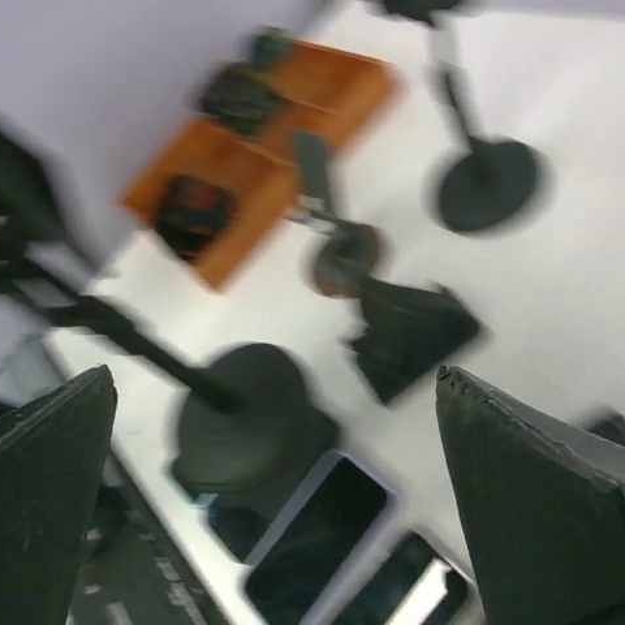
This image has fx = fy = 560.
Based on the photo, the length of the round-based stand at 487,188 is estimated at 108mm.
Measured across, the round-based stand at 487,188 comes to 72mm.
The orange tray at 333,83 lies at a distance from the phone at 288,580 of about 602mm.
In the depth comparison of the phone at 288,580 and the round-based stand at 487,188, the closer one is the phone.
